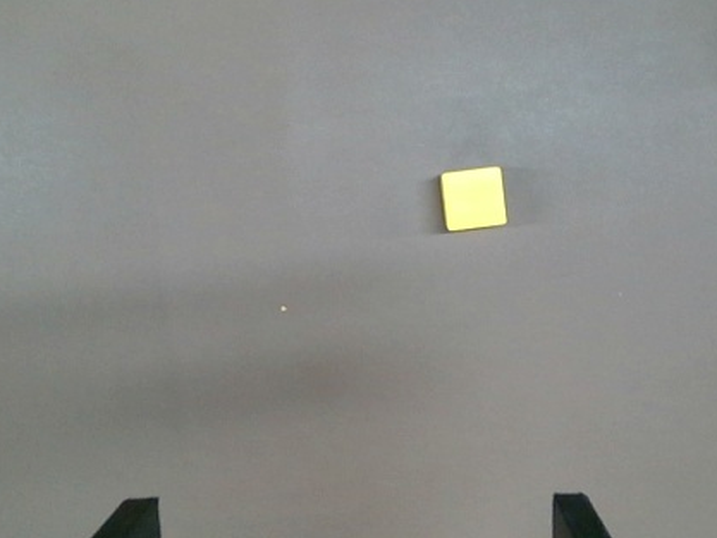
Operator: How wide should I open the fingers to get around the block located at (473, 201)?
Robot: about 5.4 centimetres
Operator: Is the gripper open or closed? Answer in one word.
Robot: Open
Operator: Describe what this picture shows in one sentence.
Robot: A small yellow block sits on a plain grey surface, with the two dark tips of a gripper showing at the bottom edge.
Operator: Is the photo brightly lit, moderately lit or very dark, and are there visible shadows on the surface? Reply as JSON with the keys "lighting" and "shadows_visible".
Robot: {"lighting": "moderately lit", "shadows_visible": true}
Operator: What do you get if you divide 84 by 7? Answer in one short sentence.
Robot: 84 divided by 7 is 12.
